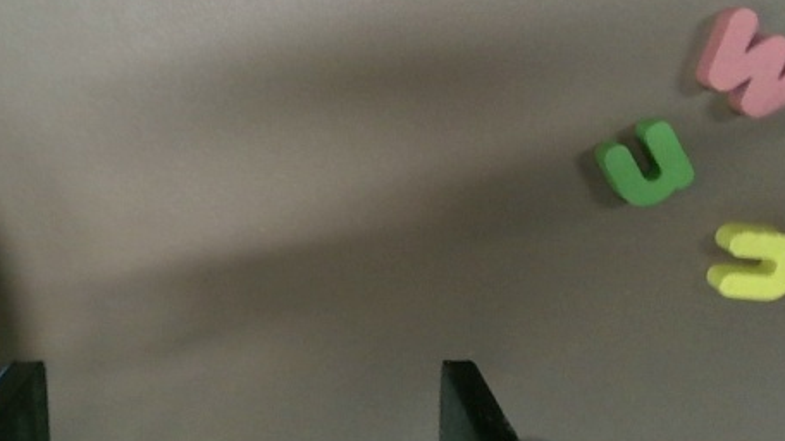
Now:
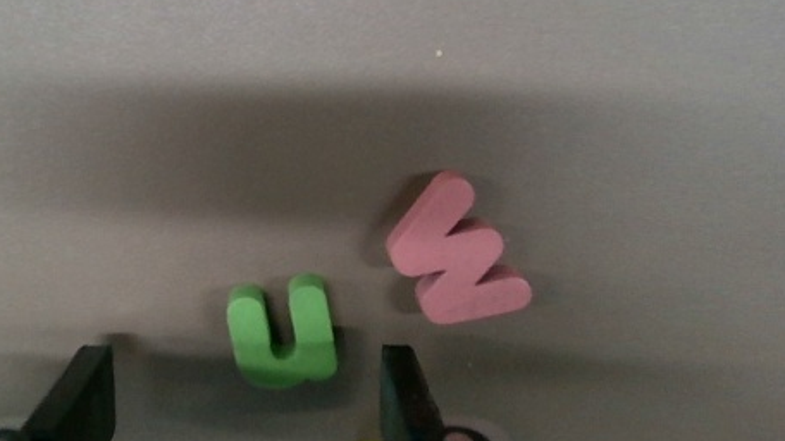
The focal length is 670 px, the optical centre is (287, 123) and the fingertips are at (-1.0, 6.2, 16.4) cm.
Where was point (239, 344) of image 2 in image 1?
[619, 181]
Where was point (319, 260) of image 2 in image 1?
[652, 104]
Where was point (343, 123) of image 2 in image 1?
[638, 2]
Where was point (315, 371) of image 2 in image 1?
[680, 181]
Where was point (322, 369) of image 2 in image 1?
[684, 178]
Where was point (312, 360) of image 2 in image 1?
[675, 174]
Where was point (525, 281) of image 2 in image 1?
out of view
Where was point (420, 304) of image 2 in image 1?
[741, 107]
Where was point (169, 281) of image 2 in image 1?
[550, 158]
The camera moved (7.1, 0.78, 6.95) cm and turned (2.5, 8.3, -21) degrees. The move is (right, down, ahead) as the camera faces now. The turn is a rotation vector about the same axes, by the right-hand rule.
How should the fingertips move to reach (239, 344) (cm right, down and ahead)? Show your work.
In image 1: (619, 181)
Lens distortion: small
With the camera's turn undone = (619, 181) rotated by (-2.5, -8.3, 21) degrees = (465, 299)
Shift in x = 465 - 239 = 226 px
Pixels from centre = 465 - 287 = 178 px
Depth = (focal length * move right - pixels from centre * move ahead) / shift = (670 * 7.1 - 178 * 6.95) / 226 = (4757 - 1237.1) / 226 = 3519.9 / 226 = 15.6 cm
Right of the camera = (x - centre x) * depth / focal length = (239 - 287) * 15.6 / 670 = -1.1 cm
Down from the camera = (y - centre y) * depth / focal length = (344 - 123) * 15.6 / 670 = 5.1 cm
From the fingertips = (right, down, depth) - fingertips = (-1.1, 5.1, 15.6) - (-1.0, 6.2, 16.4) = (-0.1, -1.1, -0.8) cm
Between the fingers? maybe
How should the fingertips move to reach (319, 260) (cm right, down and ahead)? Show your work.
In image 1: (652, 104)
Lens distortion: small
With the camera's turn undone = (652, 104) rotated by (-2.5, -8.3, 21) degrees = (516, 240)
Shift in x = 516 - 319 = 197 px
Pixels from centre = 516 - 287 = 229 px
Depth = (focal length * move right - pixels from centre * move ahead) / shift = (670 * 7.1 - 229 * 6.95) / 197 = (4757 - 1591.55) / 197 = 3165.45 / 197 = 16.1 cm
Right of the camera = (x - centre x) * depth / focal length = (319 - 287) * 16.1 / 670 = 0.8 cm
Down from the camera = (y - centre y) * depth / focal length = (260 - 123) * 16.1 / 670 = 3.3 cm
From the fingertips = (right, down, depth) - fingertips = (0.8, 3.3, 16.1) - (-1.0, 6.2, 16.4) = (1.8, -2.9, -0.3) cm
Between the fingers? no
